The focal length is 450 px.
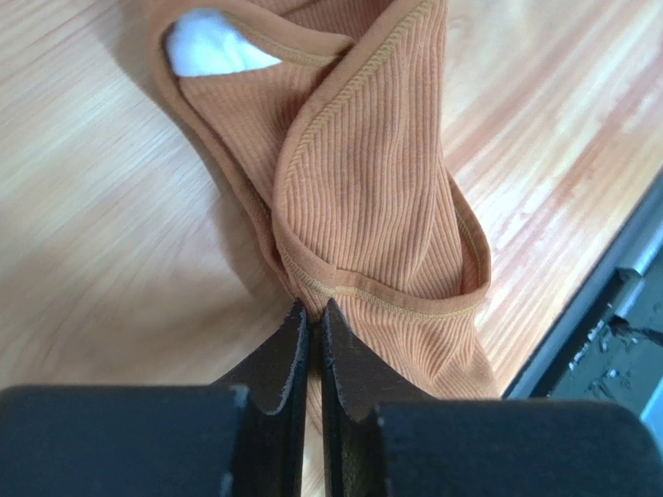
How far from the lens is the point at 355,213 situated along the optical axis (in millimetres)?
140

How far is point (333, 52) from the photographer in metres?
0.13

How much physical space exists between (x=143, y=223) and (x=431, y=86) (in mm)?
96

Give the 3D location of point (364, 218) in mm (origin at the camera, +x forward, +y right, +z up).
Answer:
(141, 10, 9)

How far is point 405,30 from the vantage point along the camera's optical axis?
13.2 centimetres

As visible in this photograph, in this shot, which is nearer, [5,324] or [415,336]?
[5,324]

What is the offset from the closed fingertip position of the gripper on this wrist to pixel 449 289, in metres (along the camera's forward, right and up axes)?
(0.014, 0.048, 0.006)

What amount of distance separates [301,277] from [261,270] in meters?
0.02

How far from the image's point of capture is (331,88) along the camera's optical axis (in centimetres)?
12.7

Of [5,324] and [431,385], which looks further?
[431,385]

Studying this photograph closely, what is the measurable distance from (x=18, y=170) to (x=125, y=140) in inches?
0.98

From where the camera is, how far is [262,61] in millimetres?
121

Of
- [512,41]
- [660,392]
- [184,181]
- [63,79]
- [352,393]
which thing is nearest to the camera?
[352,393]

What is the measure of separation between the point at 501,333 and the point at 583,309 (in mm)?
87

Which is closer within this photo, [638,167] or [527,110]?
[527,110]

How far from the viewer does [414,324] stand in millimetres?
157

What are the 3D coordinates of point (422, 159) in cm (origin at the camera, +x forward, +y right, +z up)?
(14.6, 2.9, 2.9)

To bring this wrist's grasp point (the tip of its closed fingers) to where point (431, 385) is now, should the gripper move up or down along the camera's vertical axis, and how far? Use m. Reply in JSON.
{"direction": "down", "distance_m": 0.033}

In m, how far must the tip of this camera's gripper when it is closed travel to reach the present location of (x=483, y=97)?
0.11

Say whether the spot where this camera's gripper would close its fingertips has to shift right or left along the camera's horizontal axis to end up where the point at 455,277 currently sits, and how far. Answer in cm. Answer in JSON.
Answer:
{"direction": "right", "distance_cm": 5.0}

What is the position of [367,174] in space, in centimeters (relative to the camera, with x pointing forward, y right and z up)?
(13.8, 1.1, 2.3)

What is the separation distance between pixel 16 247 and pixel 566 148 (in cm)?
23.6

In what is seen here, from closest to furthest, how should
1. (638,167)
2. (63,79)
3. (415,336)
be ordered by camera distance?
1. (63,79)
2. (415,336)
3. (638,167)

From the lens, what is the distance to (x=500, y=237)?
210 mm

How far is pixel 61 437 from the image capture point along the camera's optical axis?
1.22 inches

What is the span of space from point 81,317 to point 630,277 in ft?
1.05

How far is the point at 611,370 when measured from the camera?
300mm
